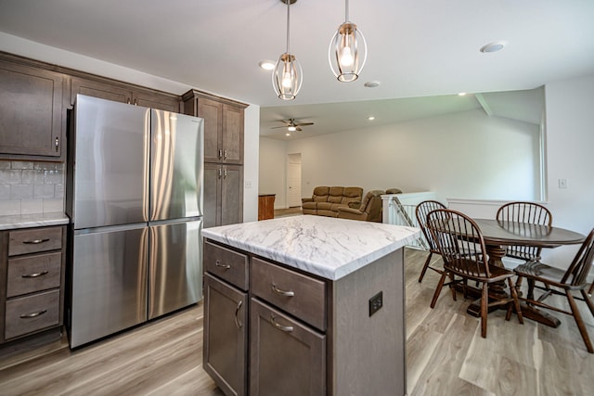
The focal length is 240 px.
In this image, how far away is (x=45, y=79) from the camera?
6.49ft

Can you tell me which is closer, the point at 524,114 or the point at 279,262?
the point at 279,262

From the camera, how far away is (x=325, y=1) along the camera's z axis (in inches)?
63.9

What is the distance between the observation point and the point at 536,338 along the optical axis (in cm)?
186

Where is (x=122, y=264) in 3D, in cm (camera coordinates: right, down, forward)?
(-138, 53, 191)

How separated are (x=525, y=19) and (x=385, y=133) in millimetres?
5843

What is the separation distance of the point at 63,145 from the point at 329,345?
261 centimetres

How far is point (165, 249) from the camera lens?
84.4 inches

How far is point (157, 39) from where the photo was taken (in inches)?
81.5

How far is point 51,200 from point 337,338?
2.77m

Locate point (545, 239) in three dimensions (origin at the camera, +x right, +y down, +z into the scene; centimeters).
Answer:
(192, 32, 188)

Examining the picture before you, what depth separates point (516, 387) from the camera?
4.64 feet

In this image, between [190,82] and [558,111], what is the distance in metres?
4.51

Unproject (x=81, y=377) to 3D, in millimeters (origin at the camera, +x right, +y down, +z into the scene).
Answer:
(-1338, 1116, 1502)

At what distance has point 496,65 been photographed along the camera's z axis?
251cm

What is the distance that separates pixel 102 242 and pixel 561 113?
5023 mm

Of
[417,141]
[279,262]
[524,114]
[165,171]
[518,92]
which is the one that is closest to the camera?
[279,262]

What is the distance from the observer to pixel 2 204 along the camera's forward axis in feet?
6.54

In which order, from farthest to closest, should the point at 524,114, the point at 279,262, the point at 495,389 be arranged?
the point at 524,114 > the point at 495,389 > the point at 279,262

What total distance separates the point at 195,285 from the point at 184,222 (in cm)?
64

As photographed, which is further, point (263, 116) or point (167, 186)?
point (263, 116)

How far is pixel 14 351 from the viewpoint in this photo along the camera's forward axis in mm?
1699

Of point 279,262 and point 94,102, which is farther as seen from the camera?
point 94,102
